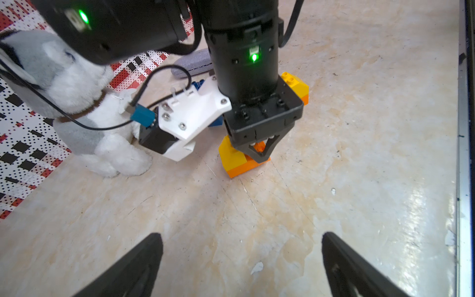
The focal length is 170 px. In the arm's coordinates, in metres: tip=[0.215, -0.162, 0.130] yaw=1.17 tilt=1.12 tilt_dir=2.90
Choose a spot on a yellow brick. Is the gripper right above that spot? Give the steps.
Yellow brick: pixel (233, 158)
Going straight down, the gripper lands at: (273, 258)
Error right in the image ~ -0.035 m
Error up in the image ~ 0.105 m
Image right, in the arm's axes = (cos(yaw), sin(yaw)) = (cos(1.17), sin(1.17)) = (0.390, 0.921)
Image up, in the arm's axes = (-sin(yaw), cos(yaw)) = (-0.921, 0.390)
Move = error right * image right + error up * image up = -0.035 * (0.390, 0.921) + 0.105 * (-0.921, 0.390) = (-0.110, 0.009) m
New position = tip + move = (0.215, -0.162) + (-0.110, 0.009) = (0.105, -0.153) m
Distance to move = sqrt((-0.110)**2 + 0.009**2) = 0.110 m
Lined up (within 0.02 m)? 0.110 >= 0.02, so no
